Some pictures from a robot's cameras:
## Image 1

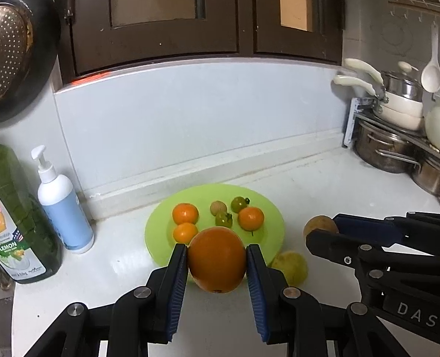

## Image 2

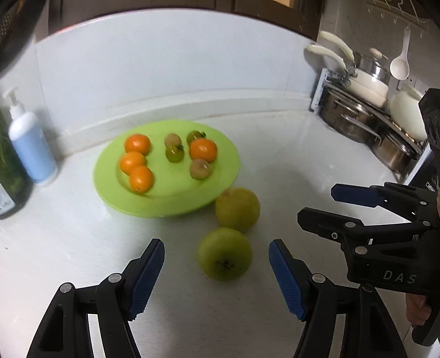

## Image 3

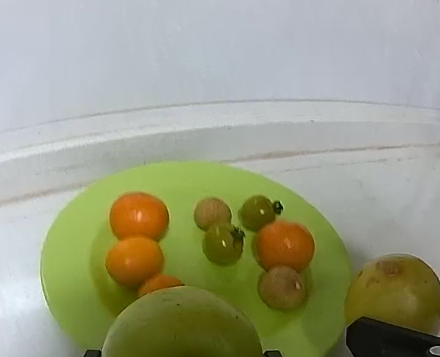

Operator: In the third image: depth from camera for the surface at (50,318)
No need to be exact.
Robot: 0.21 meters from the camera.
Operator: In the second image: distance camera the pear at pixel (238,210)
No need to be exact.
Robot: The pear at pixel (238,210) sits about 0.18 meters away.
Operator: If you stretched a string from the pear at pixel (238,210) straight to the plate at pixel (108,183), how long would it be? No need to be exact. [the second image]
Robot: Estimated: 0.18 meters.
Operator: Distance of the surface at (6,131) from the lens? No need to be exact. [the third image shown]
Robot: Around 0.29 meters.
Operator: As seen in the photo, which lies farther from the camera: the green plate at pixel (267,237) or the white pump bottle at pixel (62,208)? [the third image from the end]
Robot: Probably the green plate.
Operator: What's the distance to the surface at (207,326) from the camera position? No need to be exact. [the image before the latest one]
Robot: Estimated at 0.13 meters.
